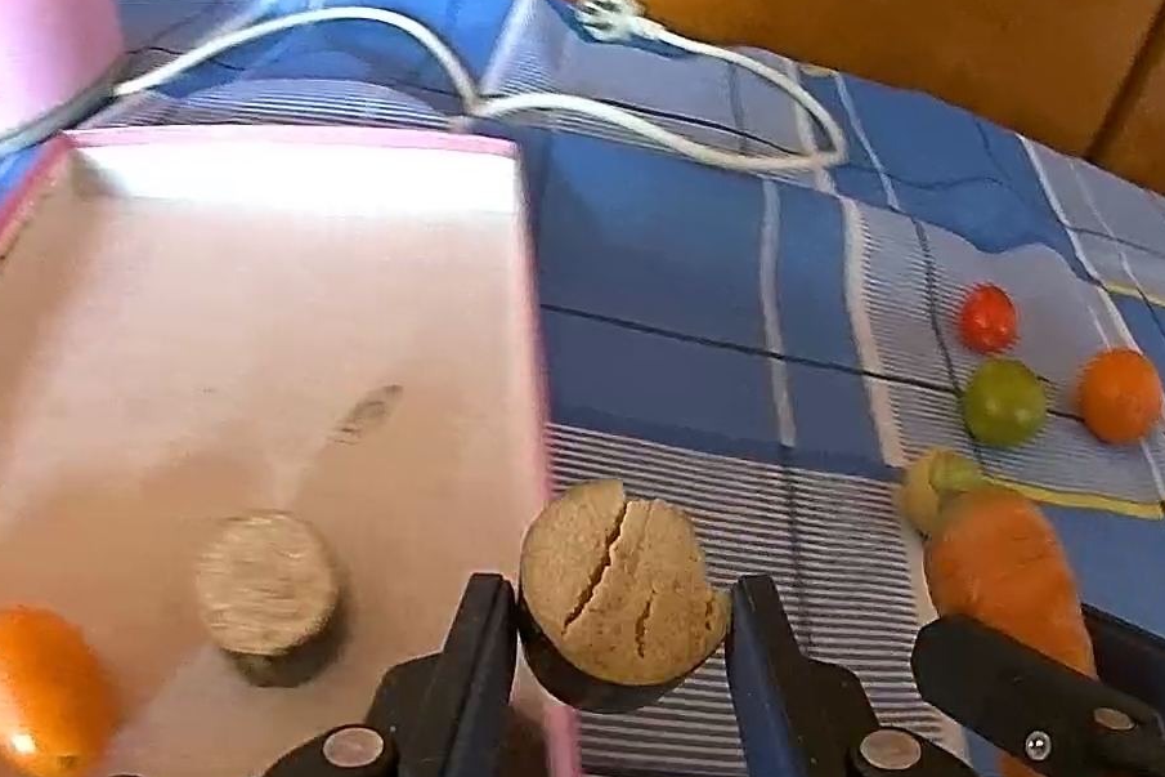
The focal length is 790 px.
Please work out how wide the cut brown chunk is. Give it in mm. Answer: 27mm
